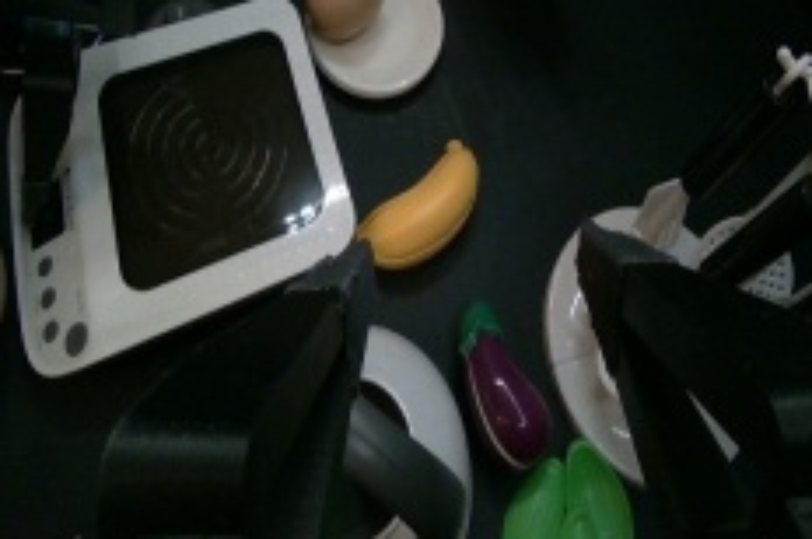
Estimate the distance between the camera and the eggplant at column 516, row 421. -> 31.3 cm
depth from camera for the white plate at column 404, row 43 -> 43.3 cm
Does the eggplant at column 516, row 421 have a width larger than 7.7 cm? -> nope
